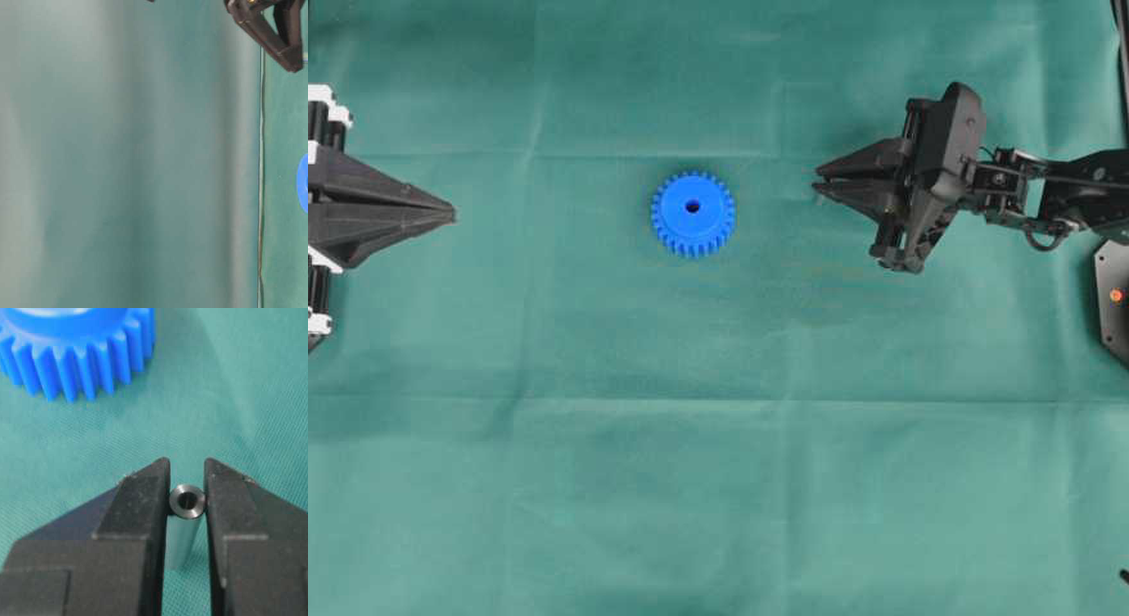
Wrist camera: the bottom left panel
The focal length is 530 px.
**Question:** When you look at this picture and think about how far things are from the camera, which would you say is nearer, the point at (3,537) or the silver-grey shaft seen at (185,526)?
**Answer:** the silver-grey shaft seen at (185,526)

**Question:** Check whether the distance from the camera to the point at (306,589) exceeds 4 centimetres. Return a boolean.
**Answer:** true

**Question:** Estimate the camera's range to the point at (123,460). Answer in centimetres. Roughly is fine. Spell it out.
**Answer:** twenty-three centimetres

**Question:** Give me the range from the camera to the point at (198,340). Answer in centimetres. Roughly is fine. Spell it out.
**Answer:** twenty-seven centimetres

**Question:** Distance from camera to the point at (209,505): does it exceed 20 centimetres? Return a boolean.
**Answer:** false

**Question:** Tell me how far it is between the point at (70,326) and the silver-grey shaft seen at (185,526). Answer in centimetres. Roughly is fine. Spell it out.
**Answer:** eleven centimetres

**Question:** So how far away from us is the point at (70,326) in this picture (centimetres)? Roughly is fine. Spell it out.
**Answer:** twenty-two centimetres

